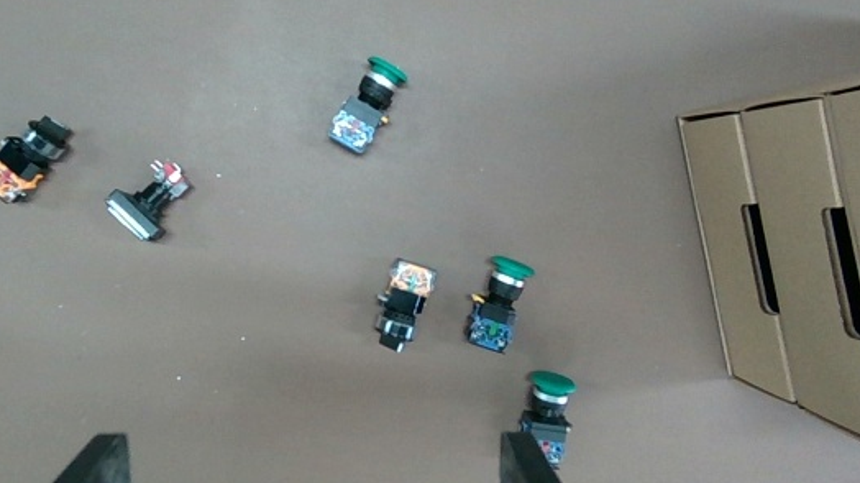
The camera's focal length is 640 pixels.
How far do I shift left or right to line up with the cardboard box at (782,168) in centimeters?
Looks like 31.4 centimetres right.
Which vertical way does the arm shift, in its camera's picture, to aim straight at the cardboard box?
Move up in the image.
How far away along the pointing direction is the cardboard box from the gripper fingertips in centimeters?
The cardboard box: 28.8 centimetres.
